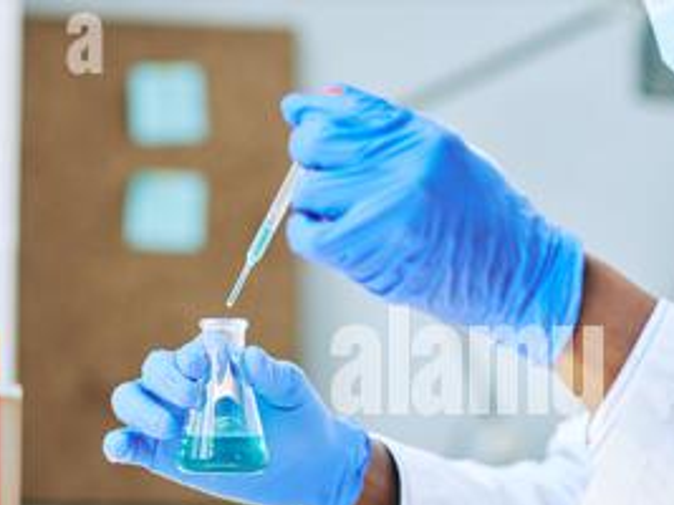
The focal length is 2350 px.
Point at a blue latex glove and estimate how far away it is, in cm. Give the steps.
Location: (427, 220)
Edges: (283, 112), (576, 321)
Apparent size = sqrt((576 - 283)^2 + (321 - 112)^2) = 360 px
Real size: about 18.3 cm
Distance = focal length * real size / apparent size = 2350 * 18.3 / 360 = 119.5 cm
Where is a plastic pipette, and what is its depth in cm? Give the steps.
Location: (266, 233)
Edges: (228, 306), (299, 167)
Apparent size = sqrt((299 - 228)^2 + (306 - 167)^2) = 156 px
Real size: about 8.5 cm
Distance = focal length * real size / apparent size = 2350 * 8.5 / 156 = 128.0 cm
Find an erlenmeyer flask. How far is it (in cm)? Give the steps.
Location: (223, 410)
Edges: (223, 473), (225, 319)
Apparent size = sqrt((225 - 223)^2 + (473 - 319)^2) = 154 px
Real size: about 8.2 cm
Distance = focal length * real size / apparent size = 2350 * 8.2 / 154 = 125.1 cm
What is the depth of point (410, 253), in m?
1.184
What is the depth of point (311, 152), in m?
1.203
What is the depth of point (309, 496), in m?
1.384
